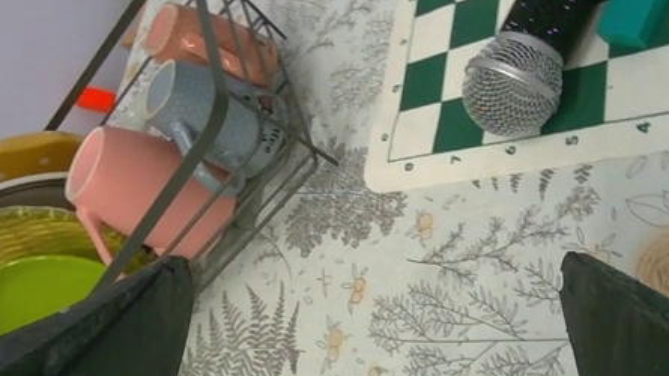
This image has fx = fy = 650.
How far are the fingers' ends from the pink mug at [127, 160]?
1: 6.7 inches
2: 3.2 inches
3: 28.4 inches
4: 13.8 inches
4: 13.8 inches

